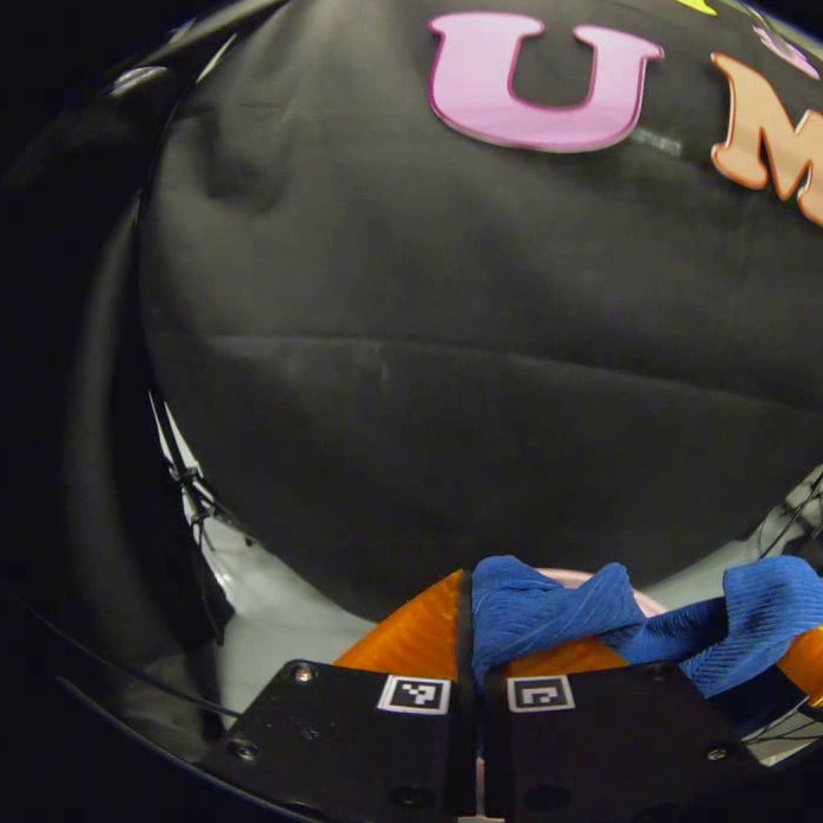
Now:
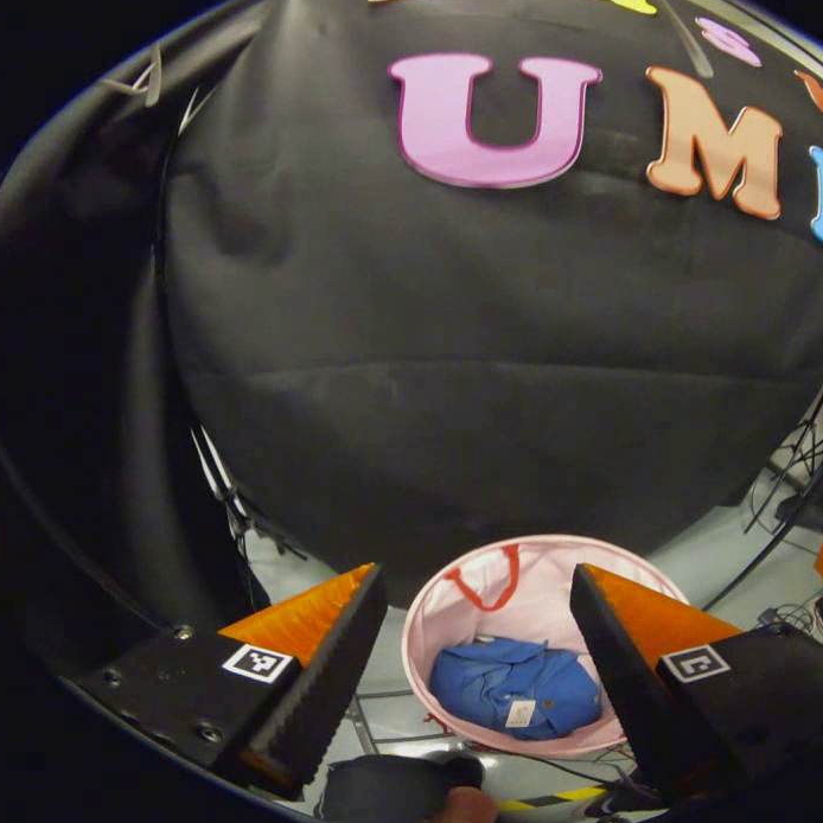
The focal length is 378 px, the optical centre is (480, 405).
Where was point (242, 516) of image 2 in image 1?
[206, 501]
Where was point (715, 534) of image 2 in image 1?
[721, 569]
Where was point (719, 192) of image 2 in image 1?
[784, 191]
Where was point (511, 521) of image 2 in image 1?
[502, 534]
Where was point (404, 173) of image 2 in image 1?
[431, 125]
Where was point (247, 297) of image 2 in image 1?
[228, 247]
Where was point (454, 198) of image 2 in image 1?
[486, 158]
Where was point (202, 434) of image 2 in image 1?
[162, 403]
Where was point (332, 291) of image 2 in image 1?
[325, 247]
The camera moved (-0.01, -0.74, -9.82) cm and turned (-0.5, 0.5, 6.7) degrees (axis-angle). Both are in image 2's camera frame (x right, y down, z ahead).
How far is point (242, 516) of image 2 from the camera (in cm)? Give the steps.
Match in image 1: (206, 501)
Lens distortion: too large to triangulate
Estimated depth ≈ 58.5 cm
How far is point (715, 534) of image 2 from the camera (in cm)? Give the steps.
Match in image 1: (721, 569)
Lens distortion: too large to triangulate
Estimated depth ≈ 94.2 cm
